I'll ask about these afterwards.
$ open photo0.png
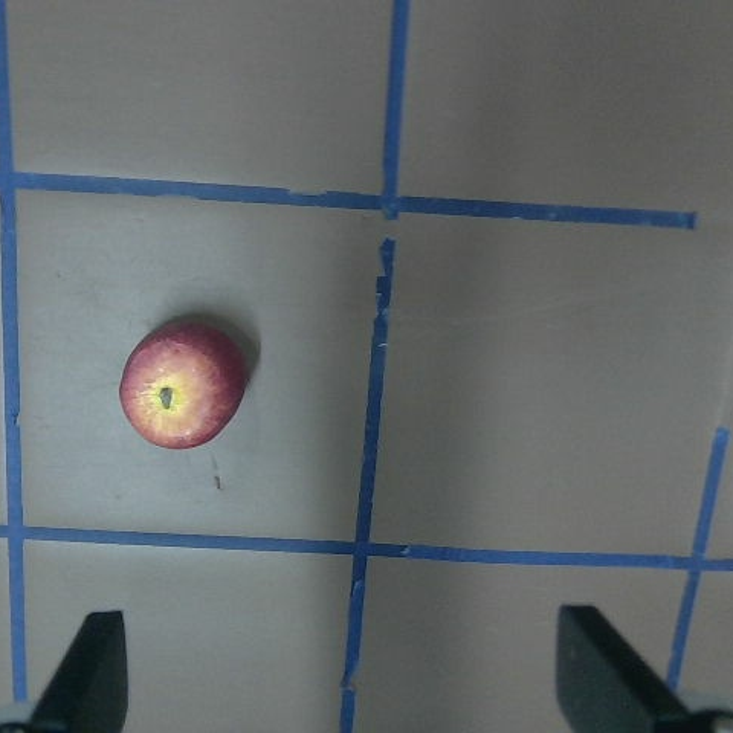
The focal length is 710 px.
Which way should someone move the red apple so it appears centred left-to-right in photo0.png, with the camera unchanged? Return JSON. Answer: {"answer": "right"}
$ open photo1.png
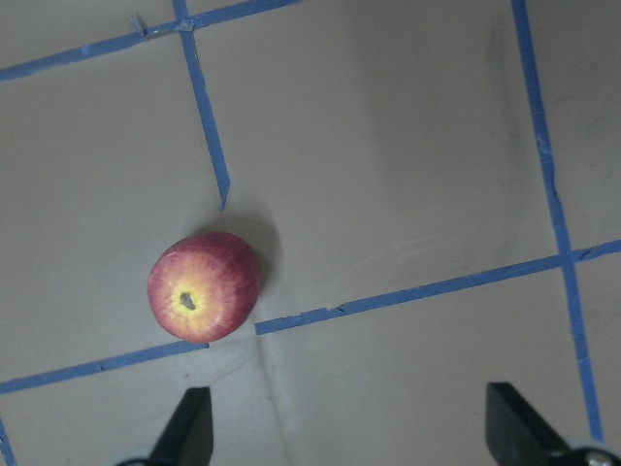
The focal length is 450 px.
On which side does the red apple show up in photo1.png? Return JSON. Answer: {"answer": "left"}
